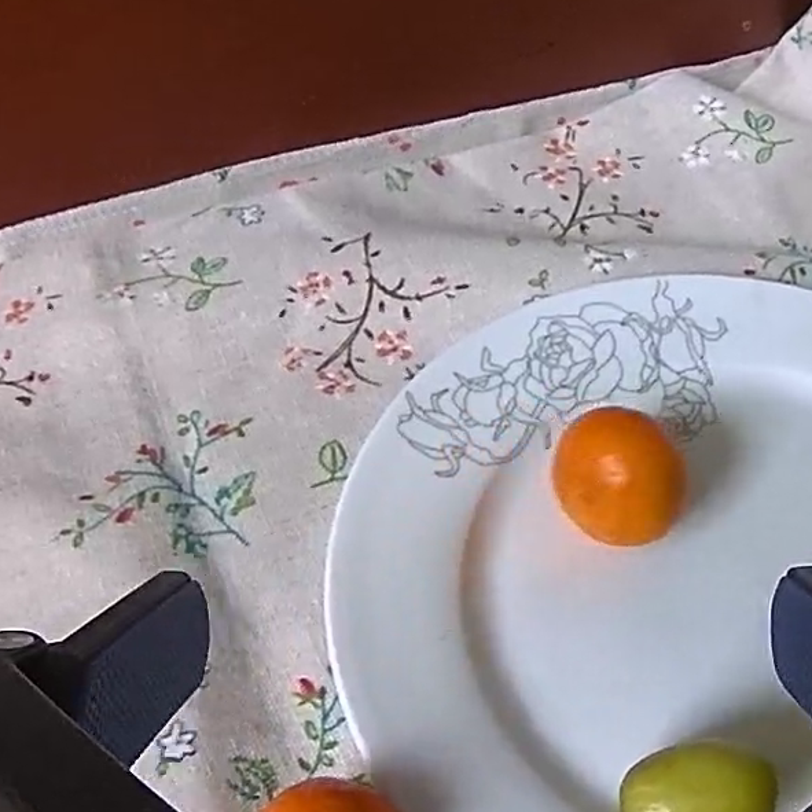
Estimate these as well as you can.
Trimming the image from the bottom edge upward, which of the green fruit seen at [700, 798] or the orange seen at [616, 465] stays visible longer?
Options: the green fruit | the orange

the orange

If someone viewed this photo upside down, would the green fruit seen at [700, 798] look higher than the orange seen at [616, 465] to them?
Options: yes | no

yes

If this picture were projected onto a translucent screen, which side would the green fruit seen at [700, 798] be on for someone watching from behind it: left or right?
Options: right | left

left

